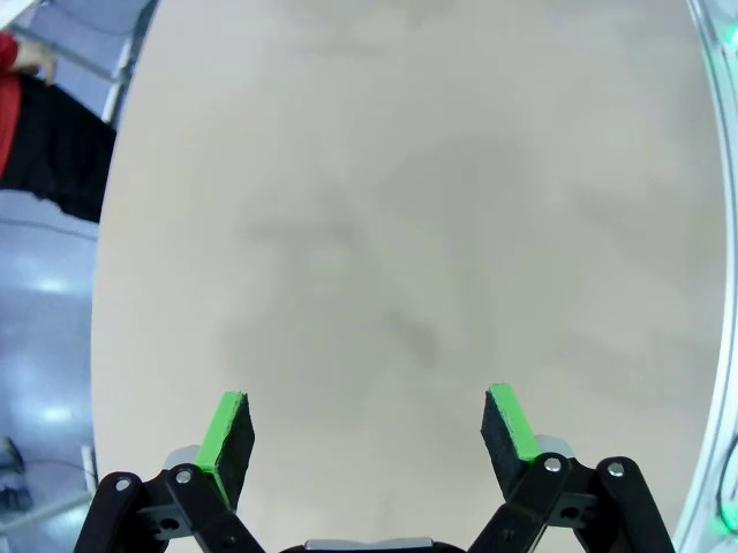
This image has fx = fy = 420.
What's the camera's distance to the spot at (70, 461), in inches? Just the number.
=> 63.6
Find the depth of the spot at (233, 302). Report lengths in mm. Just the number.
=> 345
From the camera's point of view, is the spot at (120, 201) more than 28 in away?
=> No.
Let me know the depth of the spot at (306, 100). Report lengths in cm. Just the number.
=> 33.6
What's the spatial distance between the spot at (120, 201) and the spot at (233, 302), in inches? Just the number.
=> 7.5
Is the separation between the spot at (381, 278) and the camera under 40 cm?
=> Yes.
